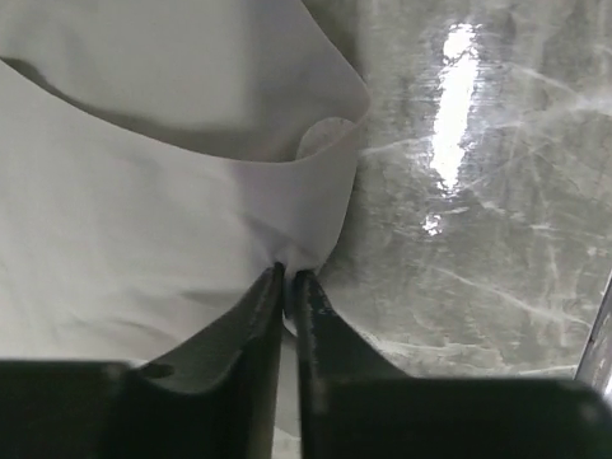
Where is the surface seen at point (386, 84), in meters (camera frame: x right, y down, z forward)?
(0.020, -0.035, 0.121)

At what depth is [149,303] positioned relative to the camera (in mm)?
159

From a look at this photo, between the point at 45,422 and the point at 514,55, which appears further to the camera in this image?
the point at 514,55

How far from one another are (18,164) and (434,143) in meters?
0.113

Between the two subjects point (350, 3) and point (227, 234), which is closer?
point (350, 3)

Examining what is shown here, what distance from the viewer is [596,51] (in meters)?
0.114

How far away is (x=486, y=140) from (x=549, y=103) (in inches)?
0.66

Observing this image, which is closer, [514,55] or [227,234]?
[514,55]

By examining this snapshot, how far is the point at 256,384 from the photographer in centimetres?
8.5

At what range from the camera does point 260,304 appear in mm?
111

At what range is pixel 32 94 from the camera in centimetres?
12.7

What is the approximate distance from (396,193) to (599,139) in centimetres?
5.3

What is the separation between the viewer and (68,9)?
0.380 feet

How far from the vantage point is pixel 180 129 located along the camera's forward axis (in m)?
0.129

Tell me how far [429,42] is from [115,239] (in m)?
0.103

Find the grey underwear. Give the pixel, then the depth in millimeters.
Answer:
[96,230], 147 millimeters

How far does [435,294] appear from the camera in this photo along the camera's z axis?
0.152m

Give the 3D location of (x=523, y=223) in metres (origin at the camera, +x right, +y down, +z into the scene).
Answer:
(0.061, -0.002, 0.137)
